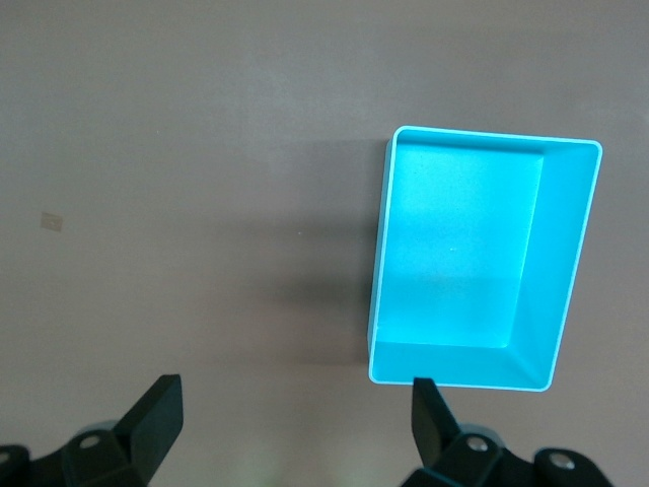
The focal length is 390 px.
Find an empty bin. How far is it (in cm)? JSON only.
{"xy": [476, 264], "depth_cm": 57.2}
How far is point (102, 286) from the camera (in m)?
0.574
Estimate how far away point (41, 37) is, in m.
0.500
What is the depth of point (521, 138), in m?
0.436
